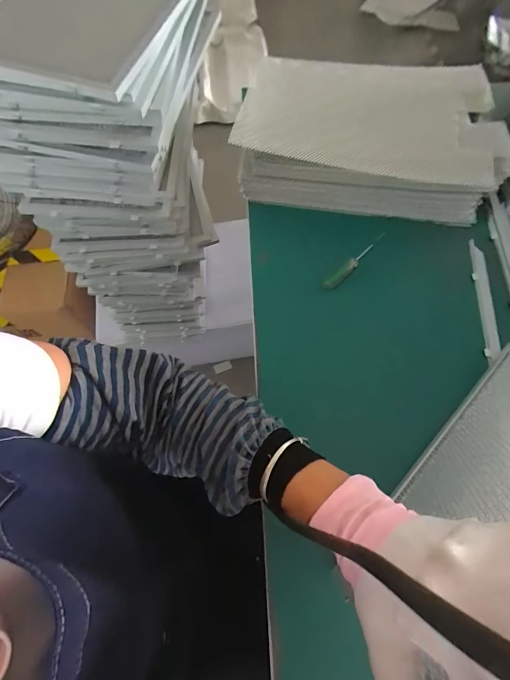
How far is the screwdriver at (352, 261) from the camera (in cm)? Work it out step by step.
Edges: (324, 289), (384, 234)
Physical span across the view ≈ 11.2 cm
Span in pixels = √((384 − 324)² + (289 − 234)²) = 81 px
Focal length ≈ 340 px
Distance = focal length × physical span ÷ span in pixels = 340 × 11.2 ÷ 81 = 47.0 cm
